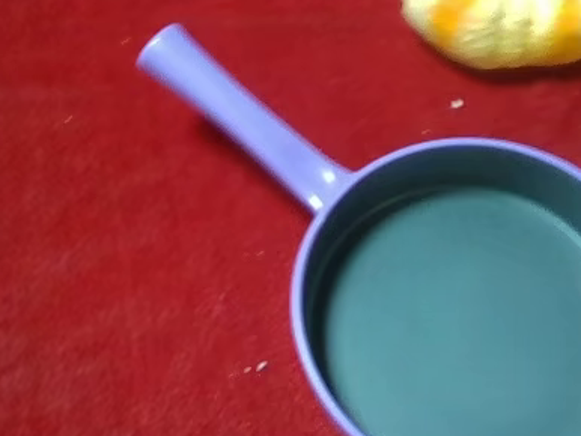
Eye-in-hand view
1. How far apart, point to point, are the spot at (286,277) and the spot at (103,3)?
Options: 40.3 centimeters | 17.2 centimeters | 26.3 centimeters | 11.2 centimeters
17.2 centimeters
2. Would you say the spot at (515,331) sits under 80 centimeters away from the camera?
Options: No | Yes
Yes
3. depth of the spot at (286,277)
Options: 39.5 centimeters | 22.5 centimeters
39.5 centimeters
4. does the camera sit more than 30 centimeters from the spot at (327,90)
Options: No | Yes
Yes
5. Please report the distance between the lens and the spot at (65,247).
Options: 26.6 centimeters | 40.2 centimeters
40.2 centimeters
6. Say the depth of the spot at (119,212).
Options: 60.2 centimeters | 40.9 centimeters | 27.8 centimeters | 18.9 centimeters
40.9 centimeters
